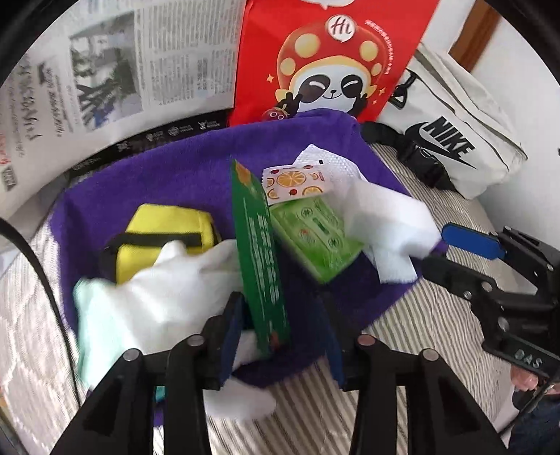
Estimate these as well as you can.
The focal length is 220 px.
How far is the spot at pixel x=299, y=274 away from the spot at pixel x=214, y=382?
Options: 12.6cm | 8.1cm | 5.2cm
12.6cm
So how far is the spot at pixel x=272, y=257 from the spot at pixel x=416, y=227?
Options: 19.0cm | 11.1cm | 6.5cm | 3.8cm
11.1cm
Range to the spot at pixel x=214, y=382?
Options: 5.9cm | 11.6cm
5.9cm
